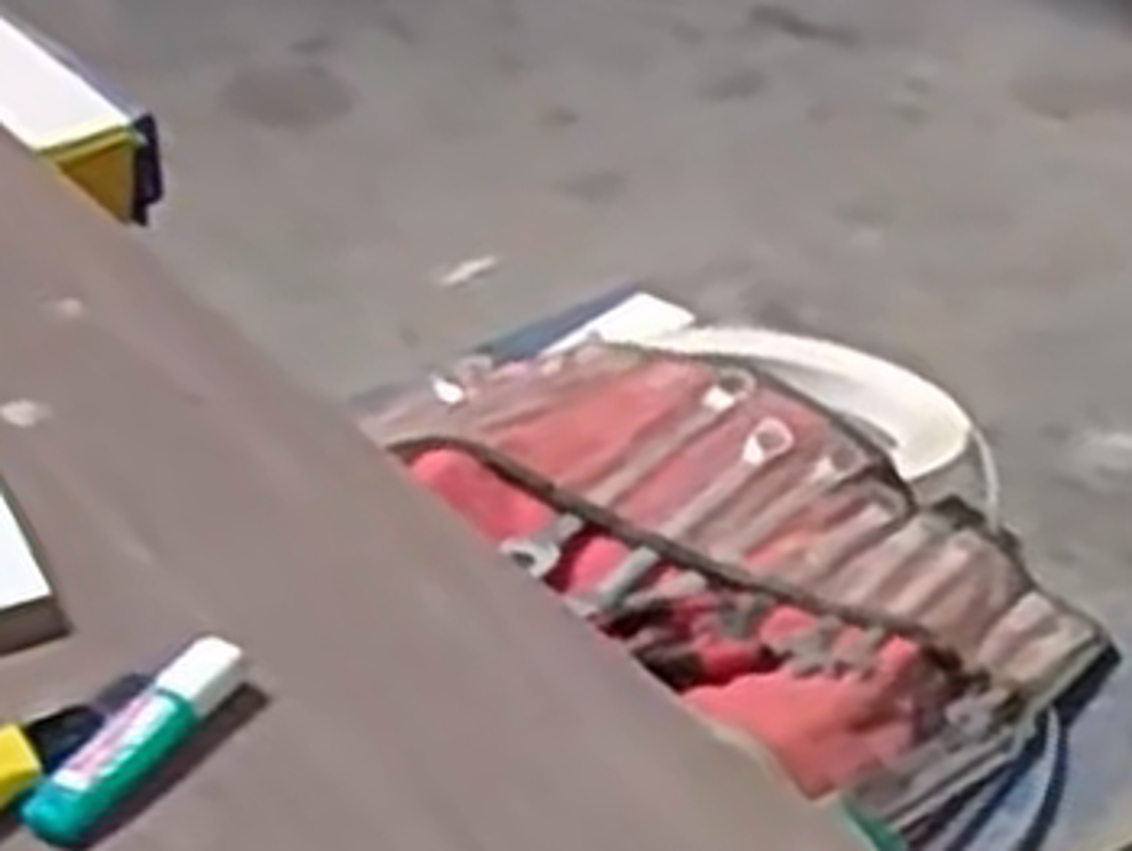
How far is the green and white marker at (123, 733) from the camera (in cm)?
89.8
